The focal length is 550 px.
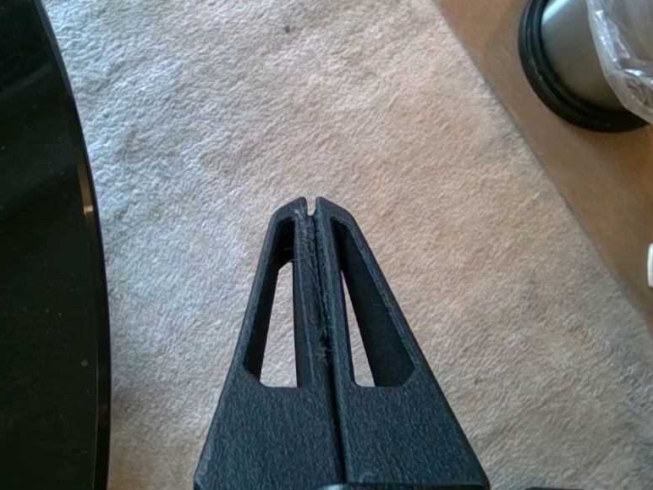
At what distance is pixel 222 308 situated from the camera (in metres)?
0.65

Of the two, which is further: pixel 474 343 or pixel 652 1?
pixel 474 343

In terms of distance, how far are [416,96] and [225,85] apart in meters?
0.24

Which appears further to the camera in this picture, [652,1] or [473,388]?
[473,388]

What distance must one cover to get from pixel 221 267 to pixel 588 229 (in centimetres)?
45.9

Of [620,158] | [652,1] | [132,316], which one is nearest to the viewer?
[652,1]

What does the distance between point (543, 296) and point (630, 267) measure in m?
0.12

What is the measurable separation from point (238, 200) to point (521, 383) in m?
0.41

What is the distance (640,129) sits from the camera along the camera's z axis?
0.75m

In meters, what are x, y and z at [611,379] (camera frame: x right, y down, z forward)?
(0.342, 0.163, 0.704)

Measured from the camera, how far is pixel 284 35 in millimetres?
698

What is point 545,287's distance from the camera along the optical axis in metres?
0.71

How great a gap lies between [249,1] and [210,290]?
372 millimetres

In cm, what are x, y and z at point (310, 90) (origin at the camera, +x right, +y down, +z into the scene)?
(-2.2, -19.3, 69.4)

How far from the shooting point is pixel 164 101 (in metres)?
0.67

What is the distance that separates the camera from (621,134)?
749 millimetres

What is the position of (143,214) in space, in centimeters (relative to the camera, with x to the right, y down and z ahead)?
(-22.2, -3.6, 64.7)

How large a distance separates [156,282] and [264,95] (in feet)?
0.87

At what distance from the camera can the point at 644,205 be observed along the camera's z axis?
74.1cm

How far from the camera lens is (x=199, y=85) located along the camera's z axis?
0.68m

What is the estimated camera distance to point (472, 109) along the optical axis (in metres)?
0.72

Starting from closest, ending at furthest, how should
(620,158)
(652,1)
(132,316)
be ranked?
1. (652,1)
2. (132,316)
3. (620,158)
